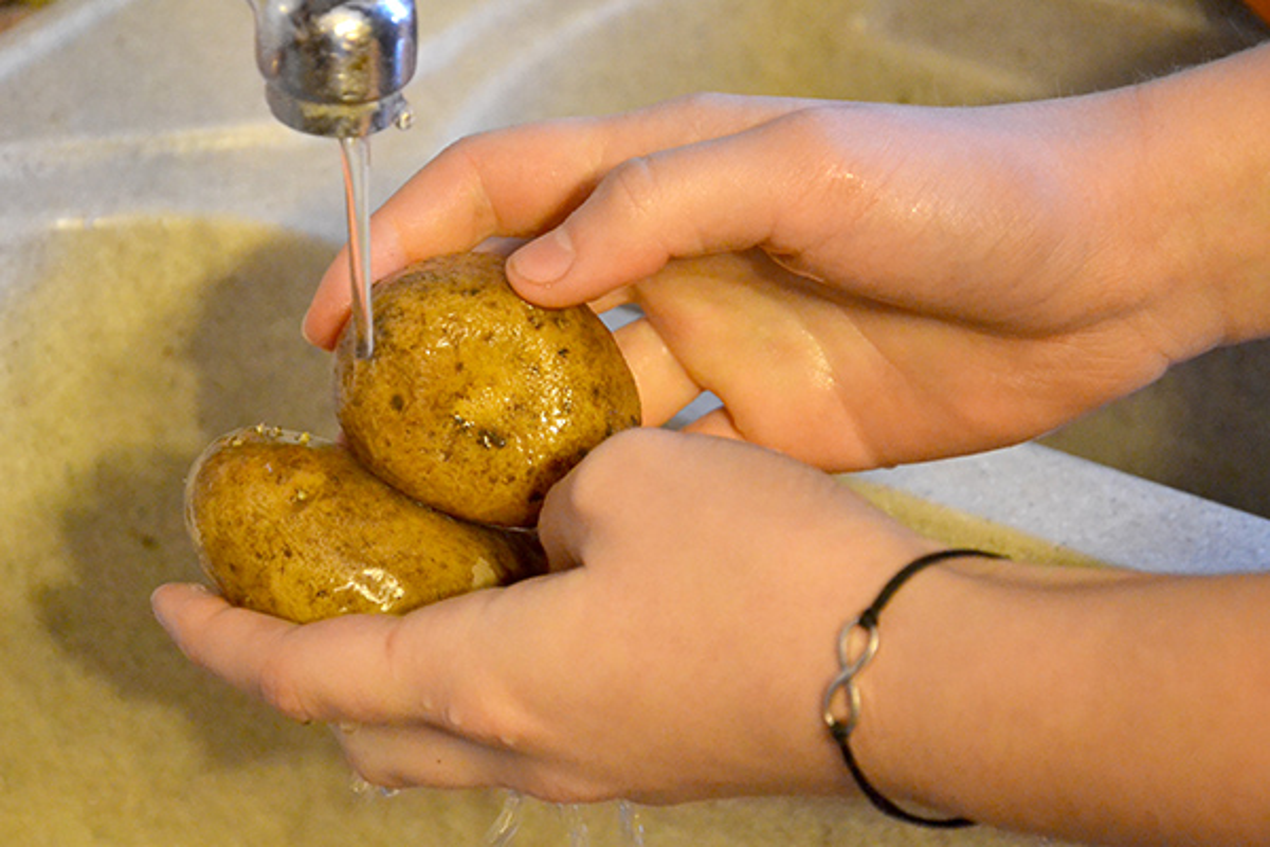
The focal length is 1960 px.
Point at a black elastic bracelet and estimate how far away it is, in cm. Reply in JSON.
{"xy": [854, 693], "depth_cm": 37.4}
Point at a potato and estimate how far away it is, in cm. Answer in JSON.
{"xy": [331, 532], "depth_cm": 43.7}
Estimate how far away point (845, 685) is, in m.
0.37
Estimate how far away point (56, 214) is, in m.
0.51
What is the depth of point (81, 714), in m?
0.51
